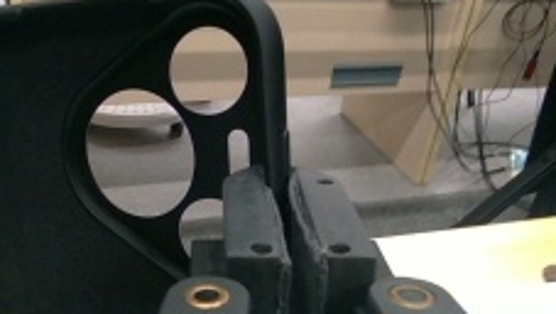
**Find the black phone case and give the pixel.**
column 72, row 192

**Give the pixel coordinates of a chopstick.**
Not found

